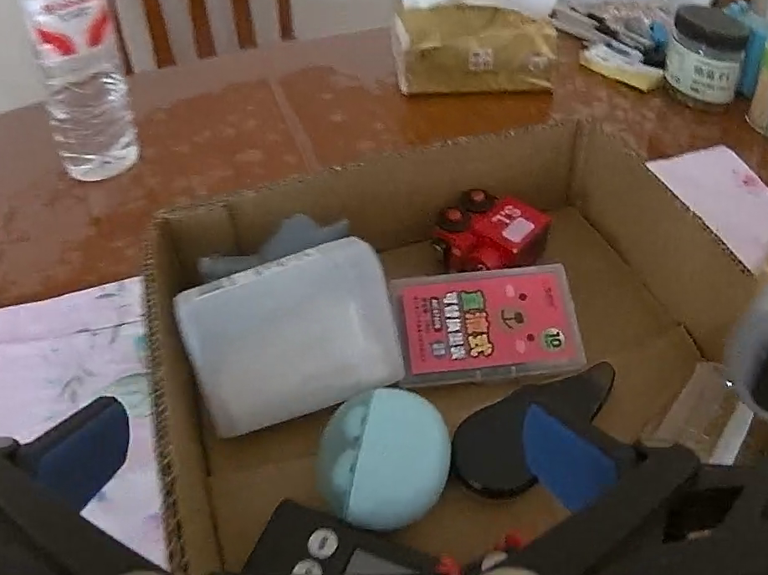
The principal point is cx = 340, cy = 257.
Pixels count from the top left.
1. Tell me the coordinates of the red toy in the camera's frame of reference, where the axes are x right, y down, z forward, in m.
(0.084, -0.013, 0.308)
